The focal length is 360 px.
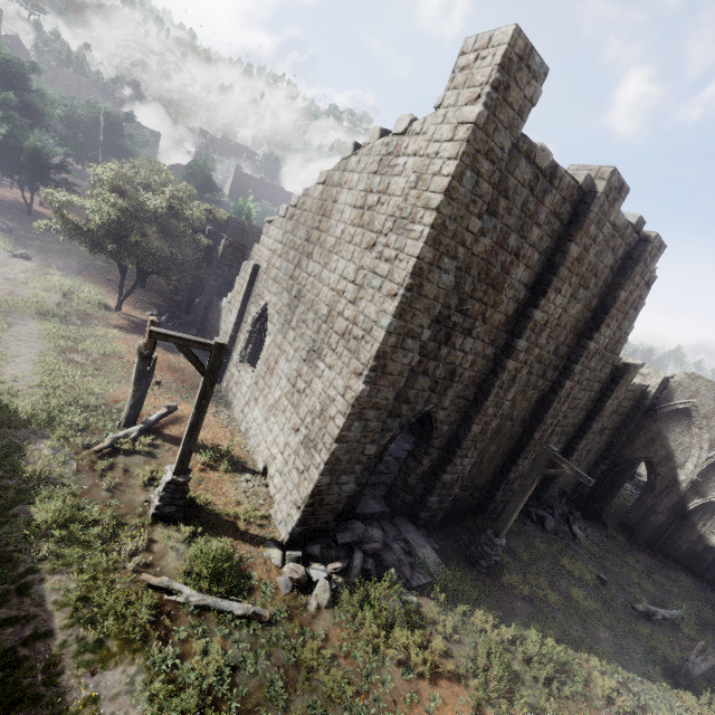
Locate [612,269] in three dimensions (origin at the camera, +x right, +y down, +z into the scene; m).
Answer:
(8.78, -3.02, 12.30)

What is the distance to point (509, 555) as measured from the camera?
13.6 m

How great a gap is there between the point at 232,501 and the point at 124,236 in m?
15.2

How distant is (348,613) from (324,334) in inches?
276

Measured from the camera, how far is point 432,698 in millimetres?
7277

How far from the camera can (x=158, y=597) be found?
7.08 m

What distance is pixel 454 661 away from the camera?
8289 millimetres

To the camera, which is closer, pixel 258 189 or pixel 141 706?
pixel 141 706

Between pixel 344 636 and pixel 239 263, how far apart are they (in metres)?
17.9

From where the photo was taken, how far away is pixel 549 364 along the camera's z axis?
13023 mm

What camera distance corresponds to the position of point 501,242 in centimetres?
905

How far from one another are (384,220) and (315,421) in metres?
5.47

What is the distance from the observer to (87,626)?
607cm

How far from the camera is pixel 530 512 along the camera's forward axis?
57.1ft

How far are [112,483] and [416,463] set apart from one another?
8620 mm

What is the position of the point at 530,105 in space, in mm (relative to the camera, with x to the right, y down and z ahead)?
(3485, -5087, 7219)

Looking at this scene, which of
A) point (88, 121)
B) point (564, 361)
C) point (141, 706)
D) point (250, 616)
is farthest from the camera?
point (88, 121)

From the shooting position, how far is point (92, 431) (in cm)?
1076

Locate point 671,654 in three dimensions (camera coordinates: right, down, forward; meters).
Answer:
(10.31, 9.72, 11.72)

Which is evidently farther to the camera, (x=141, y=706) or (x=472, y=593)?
(x=472, y=593)

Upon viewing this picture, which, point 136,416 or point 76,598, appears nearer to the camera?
point 76,598

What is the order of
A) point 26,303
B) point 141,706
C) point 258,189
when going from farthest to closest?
point 258,189, point 26,303, point 141,706

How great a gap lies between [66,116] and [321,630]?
65.0 meters
